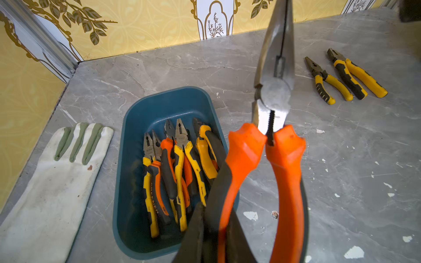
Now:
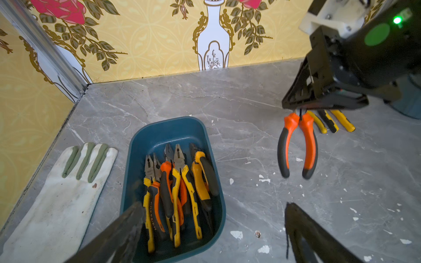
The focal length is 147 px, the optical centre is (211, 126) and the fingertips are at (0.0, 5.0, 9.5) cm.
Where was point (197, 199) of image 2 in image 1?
[204, 178]
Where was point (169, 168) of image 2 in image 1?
[170, 145]
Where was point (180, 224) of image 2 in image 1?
[186, 206]
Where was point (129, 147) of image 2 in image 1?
[123, 123]
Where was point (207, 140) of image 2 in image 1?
[214, 112]
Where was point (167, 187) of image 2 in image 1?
[169, 166]
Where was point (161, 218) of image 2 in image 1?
[164, 200]
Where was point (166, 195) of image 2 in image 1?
[168, 174]
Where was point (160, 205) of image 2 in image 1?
[162, 186]
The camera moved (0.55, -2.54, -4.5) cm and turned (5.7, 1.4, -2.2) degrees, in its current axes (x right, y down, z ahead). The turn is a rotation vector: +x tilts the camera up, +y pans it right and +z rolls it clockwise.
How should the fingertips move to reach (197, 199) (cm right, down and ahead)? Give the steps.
Match in image 1: (204, 178)
Lens distortion: small
Corrected for the turn = (204, 178) rotated by (-5.7, -1.4, 2.2) degrees = (198, 195)
Disparity in y = 195 − 199 = -4 px, too small to triangulate
Estimated depth ≈ 26.8 cm
Right of the camera ≈ -2.6 cm
Down from the camera ≈ 12.4 cm
From the fingertips = (right, down, depth) − fingertips = (-2.6, 12.4, 26.8) − (0.0, 5.0, 9.5) = (-2.6, 7.4, 17.3) cm
If I closed now, would that point be between the fingertips? no
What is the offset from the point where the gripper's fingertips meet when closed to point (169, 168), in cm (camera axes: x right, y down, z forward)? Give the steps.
Match in image 1: (170, 145)
Lens distortion: small
Corrected for the turn = (170, 145) rotated by (-5.7, -1.4, 2.2) degrees = (164, 159)
Disparity in y = 159 − 168 = -9 px, too small to triangulate
Estimated depth ≈ 30.3 cm
Right of the camera ≈ -8.8 cm
Down from the camera ≈ 8.1 cm
From the fingertips = (right, down, depth) − fingertips = (-8.8, 8.1, 30.3) − (0.0, 5.0, 9.5) = (-8.8, 3.1, 20.8) cm
If I closed now, would that point be between the fingertips? no
